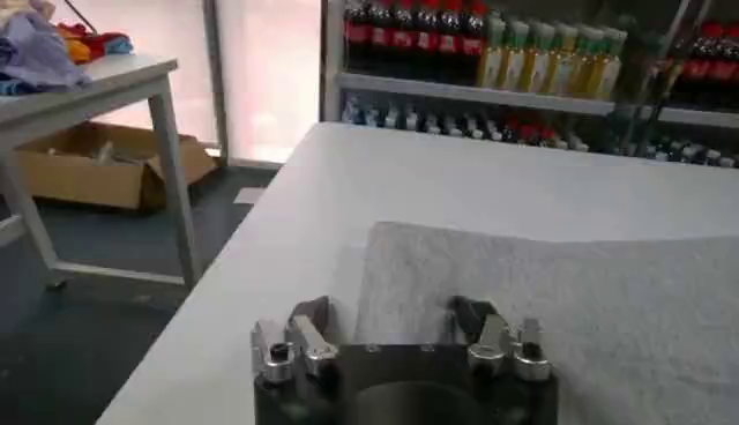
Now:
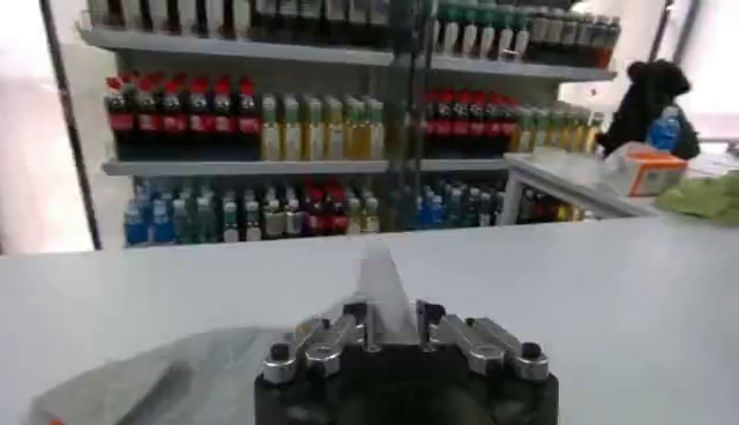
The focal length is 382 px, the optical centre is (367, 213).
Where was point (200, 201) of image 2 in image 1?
[408, 121]
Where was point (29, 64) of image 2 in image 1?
out of view
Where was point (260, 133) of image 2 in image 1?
[482, 57]
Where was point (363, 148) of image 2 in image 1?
[589, 85]
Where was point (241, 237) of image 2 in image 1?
hidden
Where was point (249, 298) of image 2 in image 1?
[592, 197]
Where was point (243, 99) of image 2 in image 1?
[472, 18]
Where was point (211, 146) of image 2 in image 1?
[433, 66]
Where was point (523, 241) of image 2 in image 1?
out of view
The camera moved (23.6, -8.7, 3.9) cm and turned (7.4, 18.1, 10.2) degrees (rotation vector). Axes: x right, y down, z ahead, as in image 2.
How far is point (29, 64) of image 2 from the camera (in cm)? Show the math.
Same point in image 1: out of view, so can't triangulate
Depth ≈ 146.9 cm
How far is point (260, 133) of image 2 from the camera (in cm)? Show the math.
Same point in image 1: (482, 57)
Lens distortion: small
With the camera's turn undone = (482, 57) rotated by (-7.4, -18.1, -10.2) degrees = (334, 110)
Parallax in x = 334 - 260 = 74 px
Pixels from centre = 334 - 367 = -33 px
Depth = (focal length * move right - pixels from centre * move ahead) / parallax = (382 * 23.6 - (-33) * 3.9) / 74 = (9015.2 - (-128.7)) / 74 = 9143.9 / 74 = 123.6 cm
